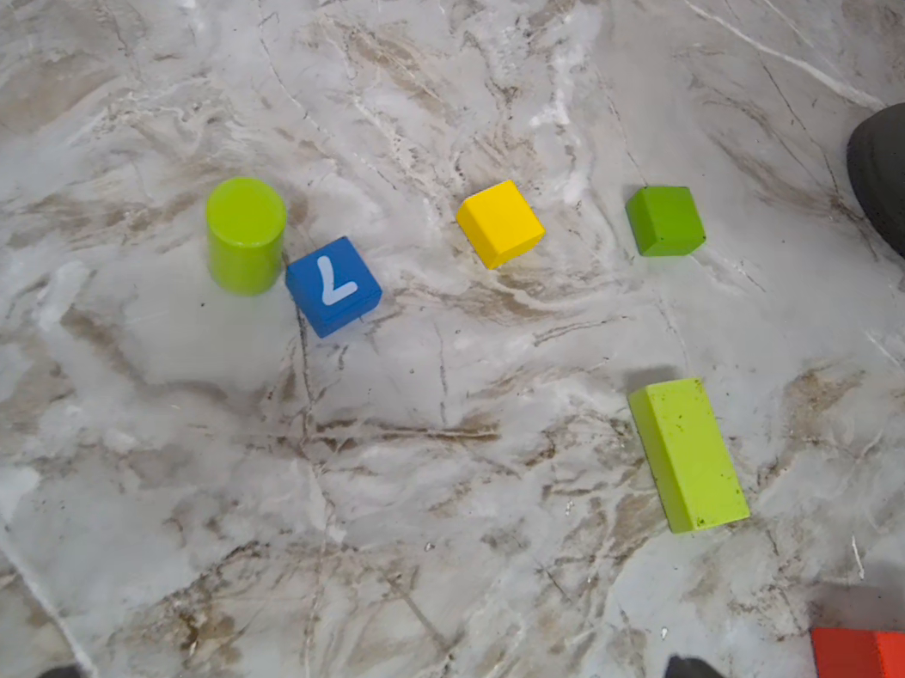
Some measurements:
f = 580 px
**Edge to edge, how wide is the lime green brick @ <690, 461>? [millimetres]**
Looks like 35 mm.

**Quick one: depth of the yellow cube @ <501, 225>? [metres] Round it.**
I'd say 0.27 m.

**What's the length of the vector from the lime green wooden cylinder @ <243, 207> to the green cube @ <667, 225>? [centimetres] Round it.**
I'd say 21 cm.

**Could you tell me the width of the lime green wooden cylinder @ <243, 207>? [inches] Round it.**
Looks like 1 in.

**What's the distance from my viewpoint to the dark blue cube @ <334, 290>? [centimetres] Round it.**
The dark blue cube @ <334, 290> sits about 24 cm away.

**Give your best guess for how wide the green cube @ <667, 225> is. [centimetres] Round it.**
Something like 3 cm.

